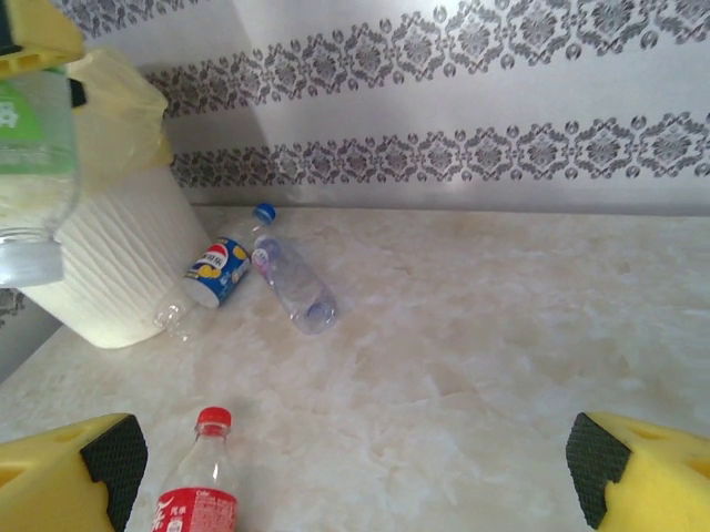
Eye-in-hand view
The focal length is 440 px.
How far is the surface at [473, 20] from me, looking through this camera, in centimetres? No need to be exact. About 42 centimetres.
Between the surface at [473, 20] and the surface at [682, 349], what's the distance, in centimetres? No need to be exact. About 35 centimetres.
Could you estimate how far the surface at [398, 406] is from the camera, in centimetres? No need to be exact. About 39 centimetres.
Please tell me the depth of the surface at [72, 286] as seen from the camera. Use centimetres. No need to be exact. About 49 centimetres.
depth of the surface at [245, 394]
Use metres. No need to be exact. About 0.46 metres.
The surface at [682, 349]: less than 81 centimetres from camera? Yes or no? Yes.
